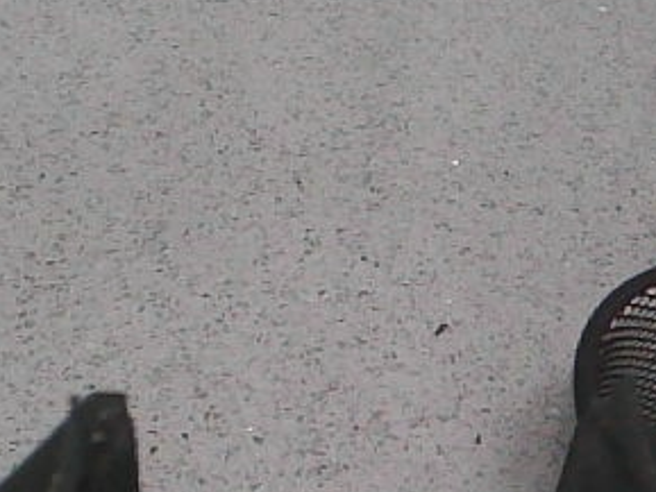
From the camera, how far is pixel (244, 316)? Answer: 39 centimeters.
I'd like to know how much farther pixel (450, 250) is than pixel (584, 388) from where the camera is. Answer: 15 centimeters.
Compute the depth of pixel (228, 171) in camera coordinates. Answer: 44 centimeters.
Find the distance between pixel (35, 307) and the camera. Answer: 39 centimeters.
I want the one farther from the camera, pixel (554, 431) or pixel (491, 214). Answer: Pixel (491, 214).
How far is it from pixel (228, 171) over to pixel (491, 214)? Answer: 10 centimeters.
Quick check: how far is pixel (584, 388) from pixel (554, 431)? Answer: 11 centimeters.
